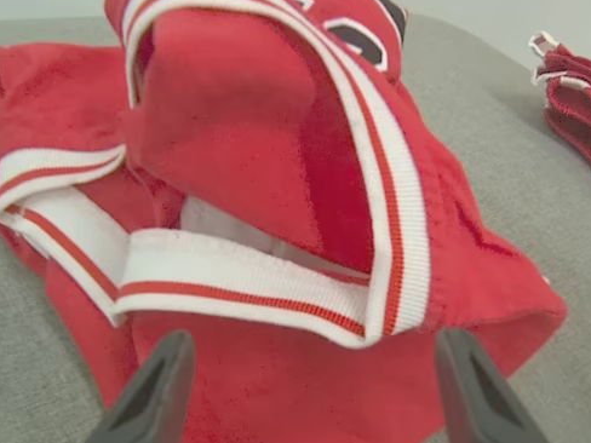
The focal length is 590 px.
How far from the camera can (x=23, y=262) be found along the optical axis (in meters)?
0.218

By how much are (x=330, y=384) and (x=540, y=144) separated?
328 millimetres

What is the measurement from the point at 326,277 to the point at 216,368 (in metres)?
0.040

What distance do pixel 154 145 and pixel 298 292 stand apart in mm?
50

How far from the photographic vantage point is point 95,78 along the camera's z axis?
0.227 metres

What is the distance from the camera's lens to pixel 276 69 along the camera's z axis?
147 mm

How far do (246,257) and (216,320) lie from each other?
0.82 inches

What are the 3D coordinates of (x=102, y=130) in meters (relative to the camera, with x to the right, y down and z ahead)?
(-0.066, -0.031, 0.211)

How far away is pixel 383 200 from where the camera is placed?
5.59 inches

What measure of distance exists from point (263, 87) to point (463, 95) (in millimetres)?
347

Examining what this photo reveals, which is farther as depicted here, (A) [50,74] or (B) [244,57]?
(A) [50,74]

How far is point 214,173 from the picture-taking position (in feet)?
0.499

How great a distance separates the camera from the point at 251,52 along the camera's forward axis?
146 millimetres

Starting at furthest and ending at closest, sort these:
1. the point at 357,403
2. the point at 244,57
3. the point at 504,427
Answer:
the point at 357,403 → the point at 244,57 → the point at 504,427

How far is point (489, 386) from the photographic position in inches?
3.47

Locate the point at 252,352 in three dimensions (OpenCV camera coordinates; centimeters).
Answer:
(-1.2, 3.7, 16.1)

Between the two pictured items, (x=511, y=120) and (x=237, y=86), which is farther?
(x=511, y=120)

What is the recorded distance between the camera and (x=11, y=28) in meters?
0.383

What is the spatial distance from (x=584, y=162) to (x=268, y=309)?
361 mm

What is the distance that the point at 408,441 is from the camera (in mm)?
170

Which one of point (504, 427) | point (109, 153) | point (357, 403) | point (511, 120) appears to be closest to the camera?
point (504, 427)

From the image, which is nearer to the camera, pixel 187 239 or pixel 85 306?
pixel 187 239

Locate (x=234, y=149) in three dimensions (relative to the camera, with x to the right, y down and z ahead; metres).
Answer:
(-0.015, -0.017, 0.152)
